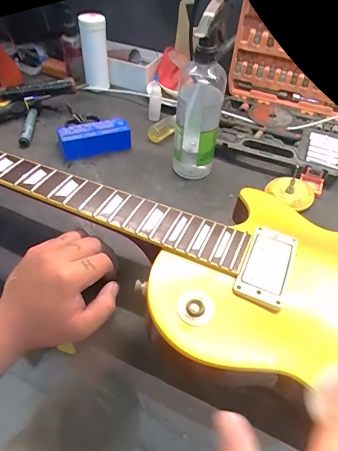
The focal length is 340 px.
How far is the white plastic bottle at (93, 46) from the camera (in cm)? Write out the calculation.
Opposite edges: (91, 12), (97, 89)
Real size ≈ 15.6 cm
Size in the image = √((97 − 91)² + (89 − 12)²) = 77 px
Distance = focal length × real size ÷ size in the image = 340 × 15.6 ÷ 77 = 68.9 cm
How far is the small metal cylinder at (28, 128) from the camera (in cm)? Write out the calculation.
Opposite edges: (35, 108), (22, 148)
Real size ≈ 7.4 cm
Size in the image = √((35 − 22)² + (148 − 108)²) = 42 px
Distance = focal length × real size ÷ size in the image = 340 × 7.4 ÷ 42 = 59.9 cm
